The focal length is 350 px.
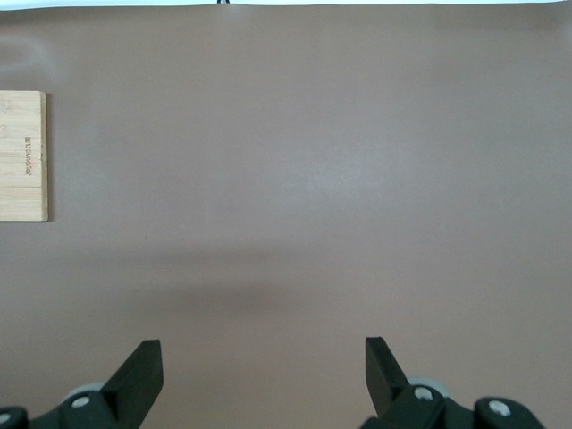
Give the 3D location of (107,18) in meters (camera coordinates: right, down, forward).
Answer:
(-0.334, -0.365, 0.632)

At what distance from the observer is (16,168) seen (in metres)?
0.623

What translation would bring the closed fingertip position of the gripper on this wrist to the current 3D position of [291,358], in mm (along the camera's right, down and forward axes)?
(18, 211, 489)

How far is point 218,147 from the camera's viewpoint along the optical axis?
2.098ft

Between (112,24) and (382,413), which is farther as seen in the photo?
(112,24)

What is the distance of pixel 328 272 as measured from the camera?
64.6 cm

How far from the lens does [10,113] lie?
0.620 metres

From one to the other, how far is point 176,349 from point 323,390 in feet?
0.950

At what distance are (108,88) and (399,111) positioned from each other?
54.1 centimetres

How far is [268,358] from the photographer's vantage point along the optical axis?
65.3 cm

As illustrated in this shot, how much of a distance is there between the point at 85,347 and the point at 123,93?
0.486 metres

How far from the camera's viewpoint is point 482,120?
0.632m

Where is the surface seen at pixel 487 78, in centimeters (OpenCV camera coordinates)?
(36.6, -25.3, 62.9)

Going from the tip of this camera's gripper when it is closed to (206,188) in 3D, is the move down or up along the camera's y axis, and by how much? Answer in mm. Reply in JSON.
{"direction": "up", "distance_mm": 111}

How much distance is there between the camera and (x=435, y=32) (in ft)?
2.056

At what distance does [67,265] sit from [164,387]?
296 mm

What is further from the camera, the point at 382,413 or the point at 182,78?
the point at 182,78

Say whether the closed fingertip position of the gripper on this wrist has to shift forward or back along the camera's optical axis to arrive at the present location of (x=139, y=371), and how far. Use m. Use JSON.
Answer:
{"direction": "back", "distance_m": 0.037}

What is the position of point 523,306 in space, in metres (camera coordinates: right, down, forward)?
(0.442, 0.170, 0.644)

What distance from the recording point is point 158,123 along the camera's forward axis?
639mm

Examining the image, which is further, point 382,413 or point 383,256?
point 383,256

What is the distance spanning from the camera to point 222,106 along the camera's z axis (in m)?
0.637

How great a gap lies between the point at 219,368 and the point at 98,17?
693mm

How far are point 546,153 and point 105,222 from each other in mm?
831

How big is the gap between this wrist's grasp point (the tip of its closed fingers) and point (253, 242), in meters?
0.485
